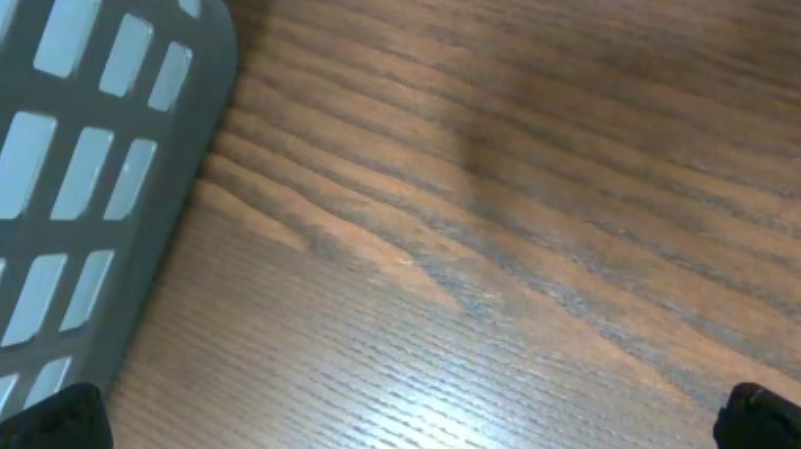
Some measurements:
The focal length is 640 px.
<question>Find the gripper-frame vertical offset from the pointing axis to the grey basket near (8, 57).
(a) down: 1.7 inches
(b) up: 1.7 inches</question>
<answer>(b)</answer>
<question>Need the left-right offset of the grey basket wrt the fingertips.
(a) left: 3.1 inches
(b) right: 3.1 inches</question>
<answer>(a)</answer>
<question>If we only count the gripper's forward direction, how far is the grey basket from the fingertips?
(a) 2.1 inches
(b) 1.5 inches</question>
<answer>(a)</answer>
